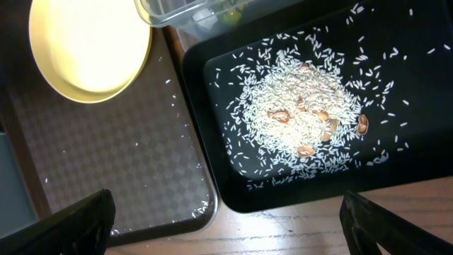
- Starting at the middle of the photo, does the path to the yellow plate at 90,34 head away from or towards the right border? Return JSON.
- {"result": "away from"}
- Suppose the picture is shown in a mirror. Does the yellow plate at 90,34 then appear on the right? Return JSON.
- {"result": "yes"}
